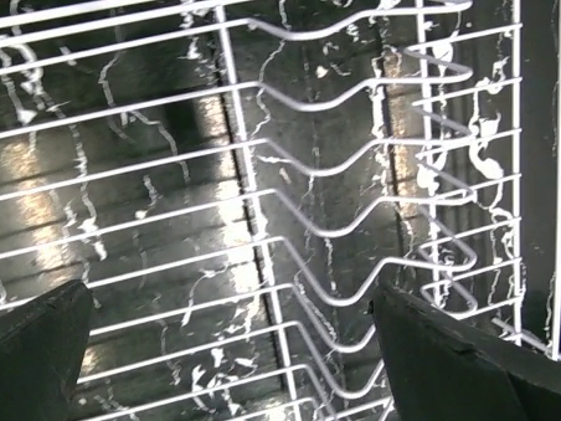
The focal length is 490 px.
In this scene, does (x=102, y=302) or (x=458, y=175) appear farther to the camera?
(x=458, y=175)

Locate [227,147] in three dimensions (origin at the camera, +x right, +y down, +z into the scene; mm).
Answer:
(-31, -37, 286)

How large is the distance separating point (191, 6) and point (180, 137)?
71 millimetres

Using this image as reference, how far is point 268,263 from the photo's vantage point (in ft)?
1.031

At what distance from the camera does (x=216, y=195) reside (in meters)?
0.294

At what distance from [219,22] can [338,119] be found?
91mm

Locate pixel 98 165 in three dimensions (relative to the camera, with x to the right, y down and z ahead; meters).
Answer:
(-0.104, -0.026, 0.270)

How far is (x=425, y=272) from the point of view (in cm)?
34.8

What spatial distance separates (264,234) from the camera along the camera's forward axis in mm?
309

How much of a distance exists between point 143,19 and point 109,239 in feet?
0.412

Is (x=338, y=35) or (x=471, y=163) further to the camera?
(x=471, y=163)

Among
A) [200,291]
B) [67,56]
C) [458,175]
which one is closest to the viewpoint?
[67,56]

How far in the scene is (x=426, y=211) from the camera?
33.7cm

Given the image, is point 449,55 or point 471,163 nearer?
point 449,55

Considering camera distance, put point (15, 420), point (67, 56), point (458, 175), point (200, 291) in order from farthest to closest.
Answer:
point (458, 175) > point (200, 291) > point (67, 56) > point (15, 420)

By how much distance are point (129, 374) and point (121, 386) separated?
0.035 ft

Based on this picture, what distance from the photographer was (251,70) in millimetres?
282

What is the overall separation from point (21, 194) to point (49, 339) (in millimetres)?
184

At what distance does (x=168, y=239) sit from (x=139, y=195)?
1.26 inches

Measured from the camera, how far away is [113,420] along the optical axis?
311 mm

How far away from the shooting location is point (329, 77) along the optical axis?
0.971ft

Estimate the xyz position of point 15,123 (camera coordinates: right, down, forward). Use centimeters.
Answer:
(-14.4, -4.7, 25.3)

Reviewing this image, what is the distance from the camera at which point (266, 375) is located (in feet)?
1.088
